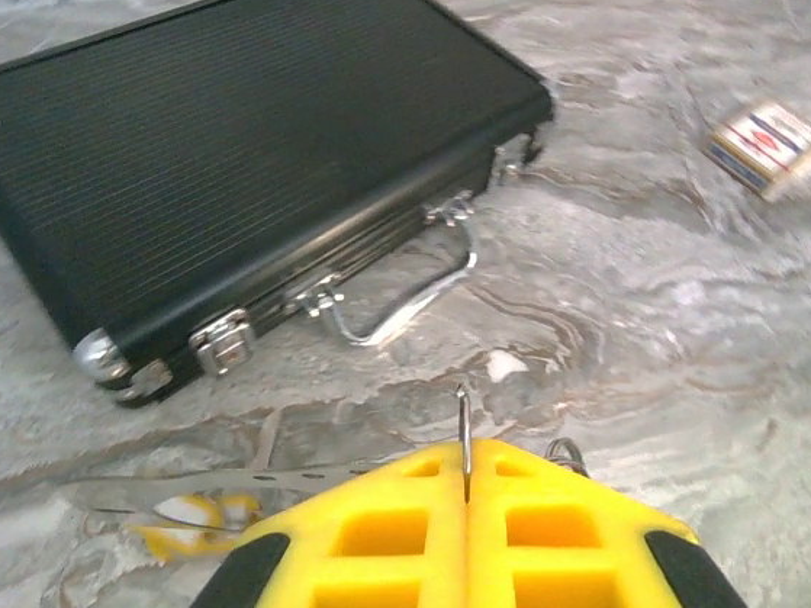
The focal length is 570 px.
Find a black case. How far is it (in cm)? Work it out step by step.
Pixel: (202, 164)
Endpoints: (16, 258), (547, 90)
Size in the image = √((547 − 16)² + (258 − 90)²) = 557 px
Physical size ≈ 28.9 cm
Distance = focal length × physical size / size in the image = 570 × 28.9 / 557 = 29.6 cm
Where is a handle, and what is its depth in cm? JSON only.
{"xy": [321, 299], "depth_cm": 28.8}
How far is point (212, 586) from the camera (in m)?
0.056
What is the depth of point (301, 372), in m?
0.297
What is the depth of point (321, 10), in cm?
37.1
